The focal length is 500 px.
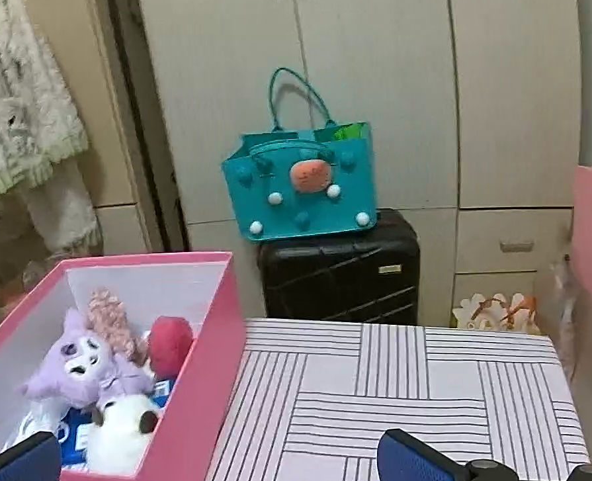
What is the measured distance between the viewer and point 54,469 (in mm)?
110

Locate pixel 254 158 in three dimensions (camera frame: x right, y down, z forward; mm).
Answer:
(-77, -159, 942)

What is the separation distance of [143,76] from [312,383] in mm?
1097

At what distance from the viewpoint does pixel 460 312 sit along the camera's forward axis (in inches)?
50.66

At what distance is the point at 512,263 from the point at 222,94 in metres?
0.852

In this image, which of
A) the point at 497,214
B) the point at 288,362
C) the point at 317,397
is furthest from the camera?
the point at 497,214

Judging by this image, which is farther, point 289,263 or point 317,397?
point 289,263

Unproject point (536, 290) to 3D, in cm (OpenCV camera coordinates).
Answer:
(65.9, 10.8, 122.5)

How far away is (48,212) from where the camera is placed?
4.011ft

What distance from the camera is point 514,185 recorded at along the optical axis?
115.5cm

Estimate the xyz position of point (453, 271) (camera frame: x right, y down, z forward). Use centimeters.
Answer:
(42.0, 7.1, 126.6)

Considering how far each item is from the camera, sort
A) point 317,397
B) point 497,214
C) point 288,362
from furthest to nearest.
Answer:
point 497,214
point 288,362
point 317,397

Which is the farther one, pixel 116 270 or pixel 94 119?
pixel 94 119

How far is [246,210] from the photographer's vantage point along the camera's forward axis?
40.01 inches

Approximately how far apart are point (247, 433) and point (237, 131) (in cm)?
84.5

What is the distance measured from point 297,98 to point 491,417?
85.8 cm

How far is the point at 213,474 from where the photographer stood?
1.172 ft

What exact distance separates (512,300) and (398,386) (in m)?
0.963

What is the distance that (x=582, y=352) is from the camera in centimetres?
112.2

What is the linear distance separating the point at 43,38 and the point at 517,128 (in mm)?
1162

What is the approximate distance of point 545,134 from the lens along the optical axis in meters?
1.096

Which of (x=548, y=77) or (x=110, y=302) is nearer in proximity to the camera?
(x=110, y=302)

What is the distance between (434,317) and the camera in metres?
1.326
